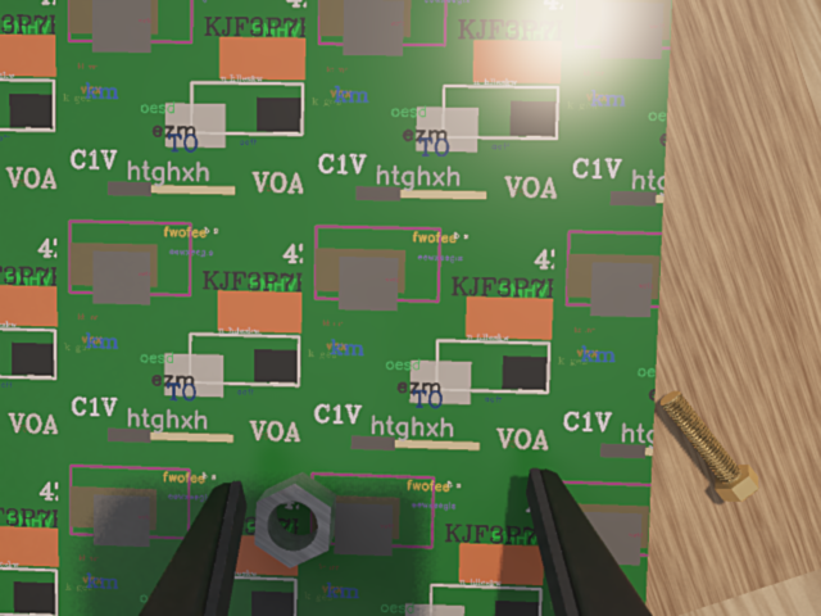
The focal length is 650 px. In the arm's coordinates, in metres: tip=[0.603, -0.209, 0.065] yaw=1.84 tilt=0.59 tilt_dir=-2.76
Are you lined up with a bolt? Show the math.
Bolt: pixel (711, 451)
Where the gripper would land: (390, 468)
Offset right in the image ≈ 0.081 m
Offset up in the image ≈ -0.005 m (measured in the arm's xy plane; from this camera angle, the point appears above the landing spot)
Image right, in the arm's axes = (cos(yaw), sin(yaw)) = (cos(1.84), sin(1.84)) = (-0.266, 0.964)
Image up, in the arm's axes = (-sin(yaw), cos(yaw)) = (-0.964, -0.266)
Move = offset right × image right + offset up × image up = 0.081 × (-0.266, 0.964) + (-0.005) × (-0.964, -0.266) = (-0.017, 0.079) m
Target = tip + move = (0.603, -0.209) + (-0.017, 0.079) = (0.586, -0.130) m
Length of the move = √((-0.017)² + 0.079²) = 0.081 m
Lined up (within 0.02 m)? 0.081 ≥ 0.02, so no
